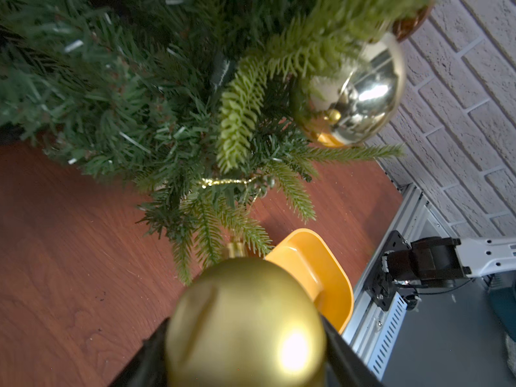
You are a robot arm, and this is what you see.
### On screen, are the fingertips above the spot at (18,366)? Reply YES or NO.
YES.

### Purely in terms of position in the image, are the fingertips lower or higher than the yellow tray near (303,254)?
Lower.

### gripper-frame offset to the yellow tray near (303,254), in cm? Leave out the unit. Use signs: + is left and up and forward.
[-11.3, -19.6, 27.5]

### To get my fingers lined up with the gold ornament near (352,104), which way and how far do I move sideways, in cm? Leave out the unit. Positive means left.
-5.1

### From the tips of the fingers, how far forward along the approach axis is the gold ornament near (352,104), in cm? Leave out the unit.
5.0

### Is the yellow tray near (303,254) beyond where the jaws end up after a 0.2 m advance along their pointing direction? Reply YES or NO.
YES.

